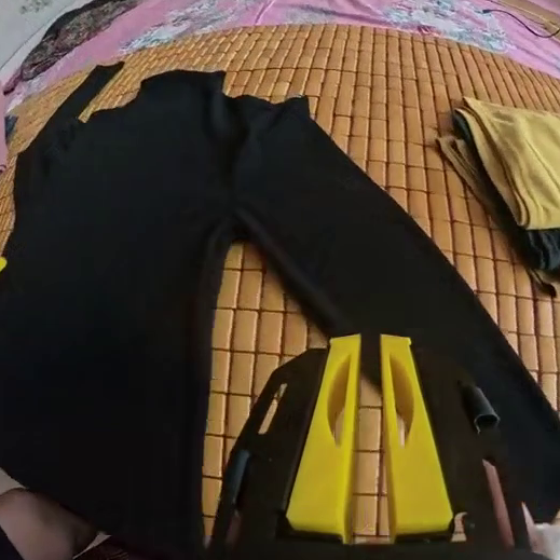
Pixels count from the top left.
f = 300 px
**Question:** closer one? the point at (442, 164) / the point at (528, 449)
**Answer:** the point at (528, 449)

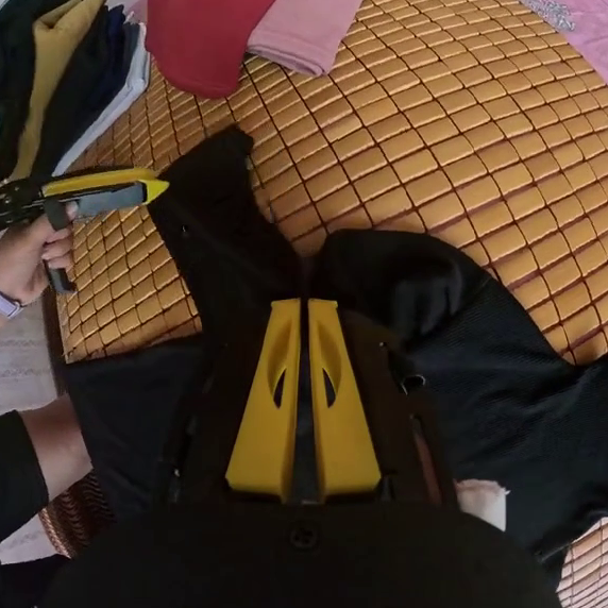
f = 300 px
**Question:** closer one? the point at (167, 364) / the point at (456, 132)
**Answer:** the point at (456, 132)

